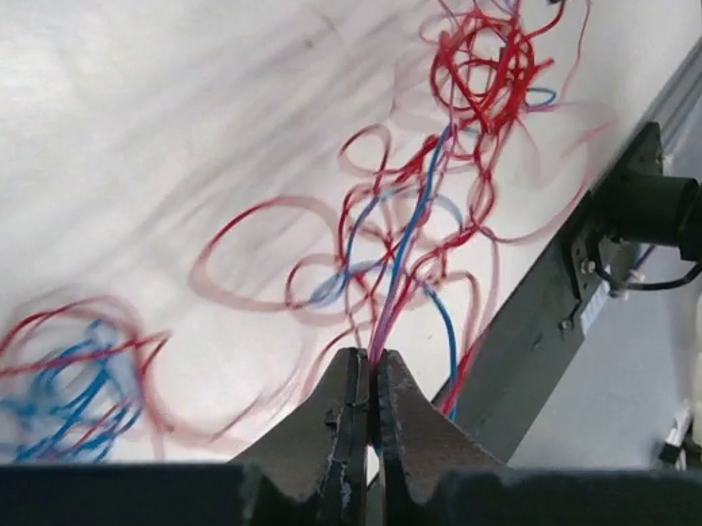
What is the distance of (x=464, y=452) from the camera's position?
0.080 metres

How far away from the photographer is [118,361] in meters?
0.243

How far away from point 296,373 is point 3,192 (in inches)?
6.28

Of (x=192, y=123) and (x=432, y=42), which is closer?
(x=192, y=123)

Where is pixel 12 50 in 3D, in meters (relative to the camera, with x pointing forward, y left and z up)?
(0.204, 0.113, 0.071)

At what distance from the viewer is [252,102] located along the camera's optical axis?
0.267 meters

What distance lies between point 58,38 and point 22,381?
0.125m

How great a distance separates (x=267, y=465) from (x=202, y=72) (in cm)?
21.0

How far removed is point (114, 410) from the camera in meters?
0.245

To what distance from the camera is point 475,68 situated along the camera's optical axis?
367mm

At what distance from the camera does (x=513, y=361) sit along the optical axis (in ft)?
1.521

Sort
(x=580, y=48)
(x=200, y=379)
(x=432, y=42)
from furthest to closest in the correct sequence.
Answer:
(x=580, y=48)
(x=432, y=42)
(x=200, y=379)

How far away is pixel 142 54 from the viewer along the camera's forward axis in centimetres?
23.2

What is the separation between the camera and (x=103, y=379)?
0.789ft

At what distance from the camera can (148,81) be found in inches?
9.27

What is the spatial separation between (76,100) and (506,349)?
34.6cm

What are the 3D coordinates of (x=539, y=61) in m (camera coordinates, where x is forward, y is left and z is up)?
(0.414, -0.133, 0.143)

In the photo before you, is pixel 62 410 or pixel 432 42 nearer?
pixel 62 410

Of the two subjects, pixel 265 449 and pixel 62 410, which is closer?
pixel 265 449

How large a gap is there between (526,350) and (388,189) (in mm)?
220

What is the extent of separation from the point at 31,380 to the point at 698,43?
2.364ft

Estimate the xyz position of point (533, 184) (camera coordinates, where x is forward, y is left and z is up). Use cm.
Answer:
(43.9, -13.8, 6.0)

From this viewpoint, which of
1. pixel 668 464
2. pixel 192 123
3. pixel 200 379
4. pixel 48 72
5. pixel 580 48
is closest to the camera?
pixel 48 72
